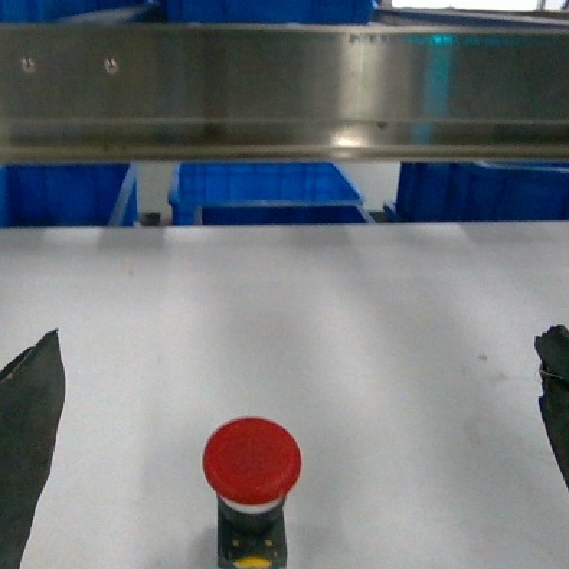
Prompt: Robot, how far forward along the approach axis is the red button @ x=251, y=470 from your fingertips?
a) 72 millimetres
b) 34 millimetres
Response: a)

